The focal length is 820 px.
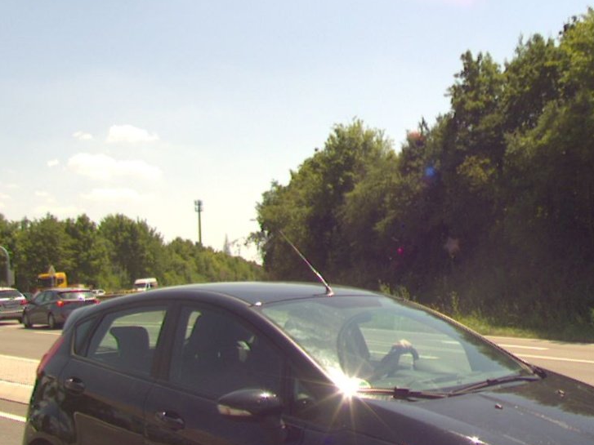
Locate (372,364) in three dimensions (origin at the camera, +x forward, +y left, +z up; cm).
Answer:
(452, -43, -78)

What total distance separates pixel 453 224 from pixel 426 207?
4.34 metres

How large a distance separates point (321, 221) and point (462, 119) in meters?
16.8

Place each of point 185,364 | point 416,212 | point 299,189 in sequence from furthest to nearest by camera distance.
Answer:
point 299,189
point 416,212
point 185,364

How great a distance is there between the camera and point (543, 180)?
2637 cm

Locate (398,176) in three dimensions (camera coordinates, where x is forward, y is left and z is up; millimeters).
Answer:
(45007, -5745, 2470)

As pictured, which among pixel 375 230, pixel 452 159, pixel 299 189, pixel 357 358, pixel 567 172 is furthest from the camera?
pixel 299 189

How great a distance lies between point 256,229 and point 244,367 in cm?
5588

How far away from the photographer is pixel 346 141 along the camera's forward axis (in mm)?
49741

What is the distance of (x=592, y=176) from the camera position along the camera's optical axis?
27.1 m

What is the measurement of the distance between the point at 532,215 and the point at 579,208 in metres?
1.69

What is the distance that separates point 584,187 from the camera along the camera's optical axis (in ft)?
92.8

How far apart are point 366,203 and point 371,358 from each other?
36731 millimetres

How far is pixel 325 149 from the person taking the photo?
161 ft

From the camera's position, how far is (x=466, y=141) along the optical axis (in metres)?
33.1

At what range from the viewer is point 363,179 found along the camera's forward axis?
1861 inches

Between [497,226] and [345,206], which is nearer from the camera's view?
[497,226]

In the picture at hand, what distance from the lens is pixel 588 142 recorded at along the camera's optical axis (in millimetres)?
25166

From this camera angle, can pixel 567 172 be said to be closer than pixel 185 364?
No

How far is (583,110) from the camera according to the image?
1026 inches

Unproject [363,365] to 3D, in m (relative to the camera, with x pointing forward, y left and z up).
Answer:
(4.47, -0.38, -0.77)

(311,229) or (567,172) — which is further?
(311,229)

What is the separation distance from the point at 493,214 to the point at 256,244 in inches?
1146
